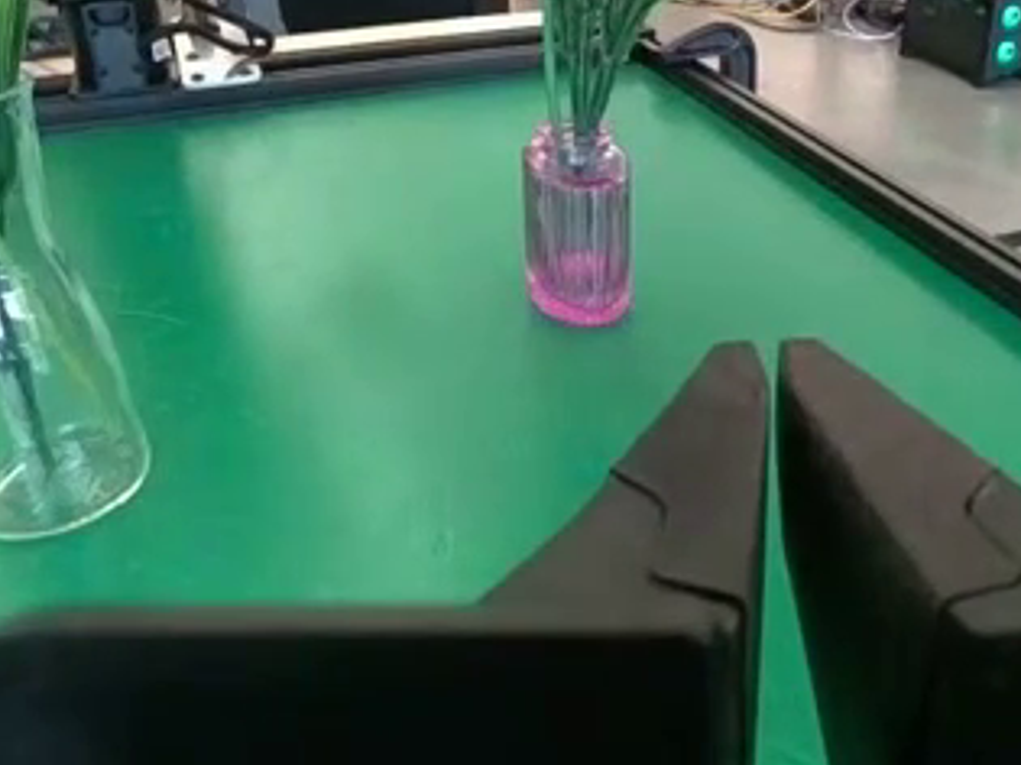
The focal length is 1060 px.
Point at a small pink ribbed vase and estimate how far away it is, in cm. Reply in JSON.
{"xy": [581, 222], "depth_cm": 43.3}
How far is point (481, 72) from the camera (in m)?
0.807
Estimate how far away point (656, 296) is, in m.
0.493
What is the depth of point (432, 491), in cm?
36.6
